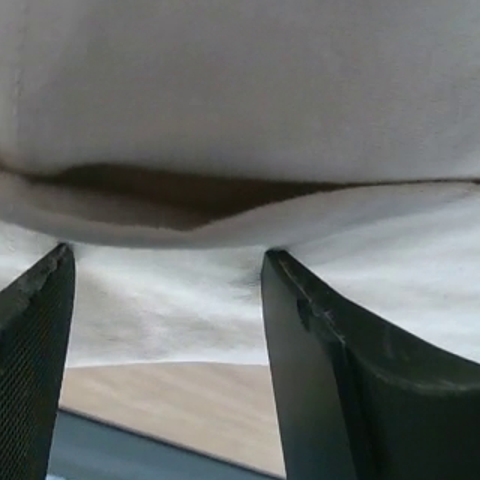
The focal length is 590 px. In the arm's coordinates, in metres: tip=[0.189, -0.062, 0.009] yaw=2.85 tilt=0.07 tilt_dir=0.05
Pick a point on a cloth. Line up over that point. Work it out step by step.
Cloth: at (365, 50)
Where the gripper would land: (171, 261)
Offset right in the image ≈ 0.033 m
Offset up in the image ≈ 0.067 m
Image right, in the arm's axes = (cos(yaw), sin(yaw)) = (cos(2.85), sin(2.85)) = (-0.958, 0.287)
Image up, in the arm's axes = (-sin(yaw), cos(yaw)) = (-0.287, -0.958)
Move = offset right × image right + offset up × image up = 0.033 × (-0.958, 0.287) + 0.067 × (-0.287, -0.958) = (-0.051, -0.055) m
Goal = tip + move = (0.189, -0.062) + (-0.051, -0.055) = (0.138, -0.117) m
Length of the move = √((-0.051)² + (-0.055)²) = 0.075 m
Lined up already (within 0.02 m)? 0.075 ≥ 0.02, so no
